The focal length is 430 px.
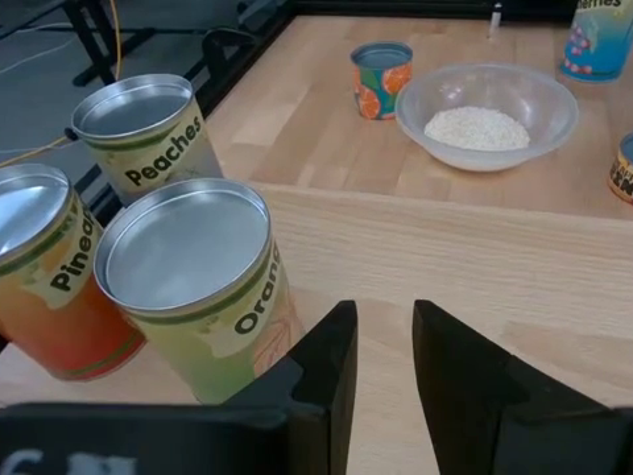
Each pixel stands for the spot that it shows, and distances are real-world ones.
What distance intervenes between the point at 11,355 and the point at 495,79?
1.493 feet

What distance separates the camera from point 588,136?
0.40 m

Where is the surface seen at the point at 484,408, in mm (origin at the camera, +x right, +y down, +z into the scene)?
(25, 25, 62)

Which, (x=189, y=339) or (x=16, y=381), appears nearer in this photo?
(x=189, y=339)

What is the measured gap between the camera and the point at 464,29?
0.59 meters

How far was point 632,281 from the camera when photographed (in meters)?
0.24

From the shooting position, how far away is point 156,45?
3.04 m

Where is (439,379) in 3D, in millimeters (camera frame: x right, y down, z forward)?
(24, 27, 80)

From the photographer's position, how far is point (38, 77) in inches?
113.54

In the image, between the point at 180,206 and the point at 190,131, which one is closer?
the point at 180,206

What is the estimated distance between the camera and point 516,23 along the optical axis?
590 mm

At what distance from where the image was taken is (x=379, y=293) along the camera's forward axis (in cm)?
25.6

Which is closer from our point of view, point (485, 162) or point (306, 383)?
point (306, 383)

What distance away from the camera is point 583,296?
235 millimetres

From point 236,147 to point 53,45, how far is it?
358.1cm

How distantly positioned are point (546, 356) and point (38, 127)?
283.3cm

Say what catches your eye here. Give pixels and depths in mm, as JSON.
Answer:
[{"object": "smooth light-wood shelf", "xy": [471, 283], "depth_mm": 251}]
